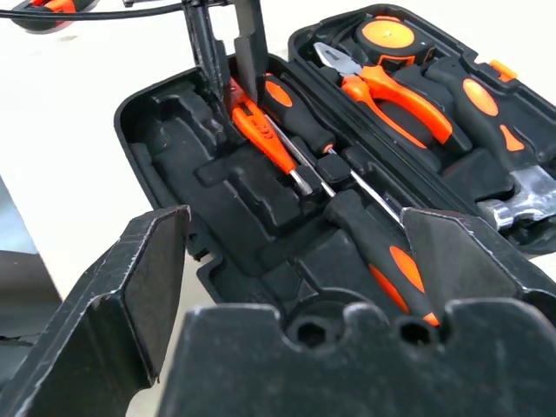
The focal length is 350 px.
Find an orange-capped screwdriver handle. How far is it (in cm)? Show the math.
Pixel: (249, 119)
Endpoints: (233, 101), (294, 168)
Size in pixels = √((294 − 233)² + (168 − 101)²) = 91 px
Real size ≈ 6.3 cm
Depth = focal length × real size / size in pixels = 350 × 6.3 / 91 = 24.2 cm
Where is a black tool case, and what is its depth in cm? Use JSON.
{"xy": [279, 255], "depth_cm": 19.9}
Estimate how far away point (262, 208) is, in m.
0.210
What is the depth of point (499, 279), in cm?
6.2
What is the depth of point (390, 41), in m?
0.290
